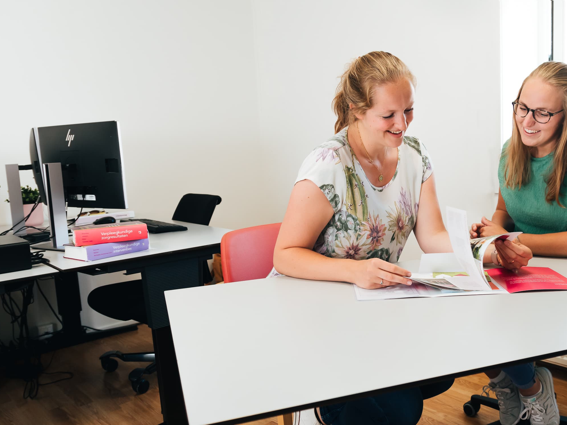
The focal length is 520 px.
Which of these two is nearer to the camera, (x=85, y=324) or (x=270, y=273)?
(x=270, y=273)

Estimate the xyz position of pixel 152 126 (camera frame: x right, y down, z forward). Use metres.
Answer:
(-0.94, -0.63, 3.90)

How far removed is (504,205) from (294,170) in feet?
7.54

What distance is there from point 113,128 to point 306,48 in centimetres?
197

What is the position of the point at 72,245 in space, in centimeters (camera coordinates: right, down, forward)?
(-90, 14, 233)

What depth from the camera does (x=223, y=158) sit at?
14.0 ft

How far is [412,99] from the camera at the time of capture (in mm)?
1476

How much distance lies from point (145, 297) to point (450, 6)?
214cm

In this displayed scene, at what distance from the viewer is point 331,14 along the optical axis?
3.62 m

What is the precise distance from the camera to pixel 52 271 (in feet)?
6.33

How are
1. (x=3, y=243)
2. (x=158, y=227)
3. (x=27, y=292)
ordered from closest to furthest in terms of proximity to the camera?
1. (x=3, y=243)
2. (x=158, y=227)
3. (x=27, y=292)

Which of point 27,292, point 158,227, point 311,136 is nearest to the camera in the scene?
point 158,227

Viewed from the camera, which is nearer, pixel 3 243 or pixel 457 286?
pixel 457 286

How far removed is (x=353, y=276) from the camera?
1.29 meters

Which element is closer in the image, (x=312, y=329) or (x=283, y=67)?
(x=312, y=329)

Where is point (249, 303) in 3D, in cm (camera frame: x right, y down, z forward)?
(-8, 22, 125)

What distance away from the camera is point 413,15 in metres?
2.96

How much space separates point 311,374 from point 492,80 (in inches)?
87.5

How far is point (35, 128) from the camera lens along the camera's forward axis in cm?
244

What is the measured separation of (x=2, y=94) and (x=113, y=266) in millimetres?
1956

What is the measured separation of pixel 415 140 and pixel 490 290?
2.20 ft

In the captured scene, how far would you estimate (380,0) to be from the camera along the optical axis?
3195mm

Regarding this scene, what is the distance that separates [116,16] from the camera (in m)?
3.73
